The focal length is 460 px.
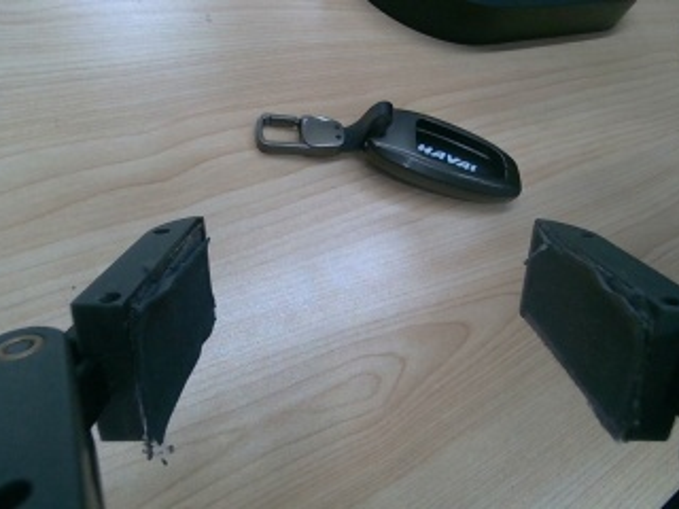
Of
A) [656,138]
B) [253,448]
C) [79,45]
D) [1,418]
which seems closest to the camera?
[1,418]

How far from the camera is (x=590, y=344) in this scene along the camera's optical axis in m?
0.085

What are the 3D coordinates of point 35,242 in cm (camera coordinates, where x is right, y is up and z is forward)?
(-11.0, 0.4, 16.6)

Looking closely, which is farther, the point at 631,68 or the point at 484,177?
the point at 631,68

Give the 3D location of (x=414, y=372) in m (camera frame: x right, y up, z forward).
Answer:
(0.030, -0.048, 0.186)

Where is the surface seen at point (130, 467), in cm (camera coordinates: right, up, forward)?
(-6.5, -6.6, 14.1)

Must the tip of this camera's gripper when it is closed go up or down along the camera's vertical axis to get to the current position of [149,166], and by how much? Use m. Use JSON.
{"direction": "up", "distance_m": 0.033}

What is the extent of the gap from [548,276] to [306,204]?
5.15 inches

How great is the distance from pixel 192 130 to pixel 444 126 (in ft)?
0.411

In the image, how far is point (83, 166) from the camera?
187 mm

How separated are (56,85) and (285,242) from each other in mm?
123

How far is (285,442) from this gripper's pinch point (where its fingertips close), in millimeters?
89

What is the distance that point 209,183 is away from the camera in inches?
7.89

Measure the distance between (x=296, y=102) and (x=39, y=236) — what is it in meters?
0.135

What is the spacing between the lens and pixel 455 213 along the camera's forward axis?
236 mm

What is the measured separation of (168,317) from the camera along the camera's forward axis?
3.34 inches

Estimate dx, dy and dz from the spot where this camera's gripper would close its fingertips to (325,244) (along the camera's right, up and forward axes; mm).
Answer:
(-11, 0, 95)

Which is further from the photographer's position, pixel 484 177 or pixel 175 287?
pixel 484 177

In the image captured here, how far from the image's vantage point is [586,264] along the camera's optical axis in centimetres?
8.5

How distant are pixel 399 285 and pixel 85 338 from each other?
0.147 meters

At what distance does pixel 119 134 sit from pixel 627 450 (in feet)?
0.848

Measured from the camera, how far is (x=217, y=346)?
0.168 metres

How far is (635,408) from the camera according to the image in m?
0.076

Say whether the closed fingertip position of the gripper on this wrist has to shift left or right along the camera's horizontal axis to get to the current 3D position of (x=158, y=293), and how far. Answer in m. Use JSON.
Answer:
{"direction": "left", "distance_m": 0.037}

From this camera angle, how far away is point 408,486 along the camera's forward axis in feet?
0.535

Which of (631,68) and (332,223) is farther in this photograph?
(631,68)

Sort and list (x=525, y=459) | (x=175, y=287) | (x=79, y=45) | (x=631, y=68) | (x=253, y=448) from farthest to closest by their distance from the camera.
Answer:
(x=631, y=68) → (x=79, y=45) → (x=525, y=459) → (x=253, y=448) → (x=175, y=287)
